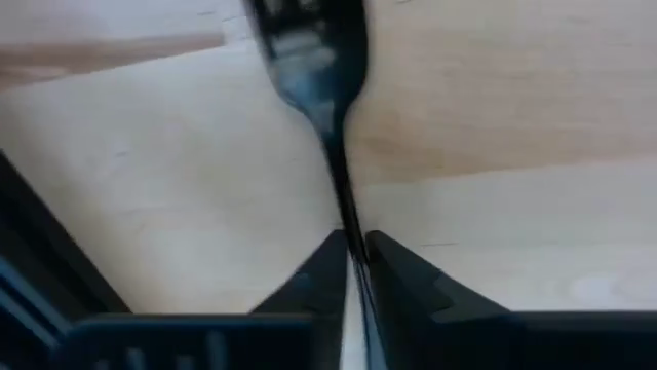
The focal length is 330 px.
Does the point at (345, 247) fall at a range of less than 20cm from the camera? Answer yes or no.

Yes

